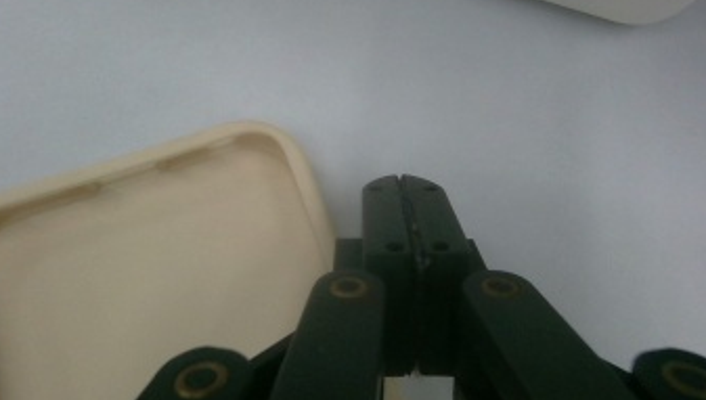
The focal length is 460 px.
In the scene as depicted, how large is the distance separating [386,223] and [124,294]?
5.3 centimetres

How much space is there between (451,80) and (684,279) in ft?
0.269

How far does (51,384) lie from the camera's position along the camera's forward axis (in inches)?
3.34

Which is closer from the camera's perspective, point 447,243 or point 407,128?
point 447,243

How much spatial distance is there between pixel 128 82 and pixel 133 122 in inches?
0.47

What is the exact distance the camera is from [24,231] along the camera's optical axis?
0.302 feet

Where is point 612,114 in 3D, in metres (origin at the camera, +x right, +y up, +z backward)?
(0.077, 0.026, -0.134)

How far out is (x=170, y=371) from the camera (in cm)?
5.9

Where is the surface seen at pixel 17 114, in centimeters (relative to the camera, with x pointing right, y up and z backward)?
(-8.4, 2.1, -11.2)

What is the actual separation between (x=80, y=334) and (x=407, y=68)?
10.2 cm

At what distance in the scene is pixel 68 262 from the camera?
3.57 inches

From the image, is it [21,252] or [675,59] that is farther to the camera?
[675,59]

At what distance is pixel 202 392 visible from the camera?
0.056 metres

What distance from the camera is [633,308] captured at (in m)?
0.116

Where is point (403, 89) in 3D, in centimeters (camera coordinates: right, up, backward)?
(1.4, 3.1, -12.7)

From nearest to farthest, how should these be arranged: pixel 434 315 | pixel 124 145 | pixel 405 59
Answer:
1. pixel 434 315
2. pixel 124 145
3. pixel 405 59

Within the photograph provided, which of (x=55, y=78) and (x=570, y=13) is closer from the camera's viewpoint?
(x=55, y=78)

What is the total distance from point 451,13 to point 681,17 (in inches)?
3.16

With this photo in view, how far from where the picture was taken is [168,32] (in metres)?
0.124

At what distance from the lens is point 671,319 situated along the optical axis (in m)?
0.116

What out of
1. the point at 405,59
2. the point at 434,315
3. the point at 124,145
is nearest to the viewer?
the point at 434,315

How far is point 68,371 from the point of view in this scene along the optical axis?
3.37 inches

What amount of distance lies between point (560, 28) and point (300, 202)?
103 millimetres
